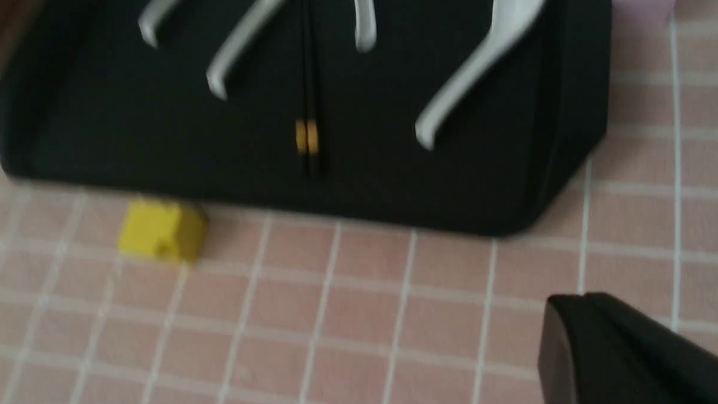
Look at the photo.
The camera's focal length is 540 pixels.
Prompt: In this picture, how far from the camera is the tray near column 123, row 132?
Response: Roughly 16 in.

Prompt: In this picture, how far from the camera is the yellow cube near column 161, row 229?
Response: Roughly 14 in.

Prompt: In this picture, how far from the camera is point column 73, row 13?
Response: Roughly 18 in.

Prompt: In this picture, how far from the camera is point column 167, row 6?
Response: Roughly 18 in.

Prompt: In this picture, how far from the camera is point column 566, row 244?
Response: Roughly 12 in.

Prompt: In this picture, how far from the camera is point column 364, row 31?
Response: Roughly 16 in.

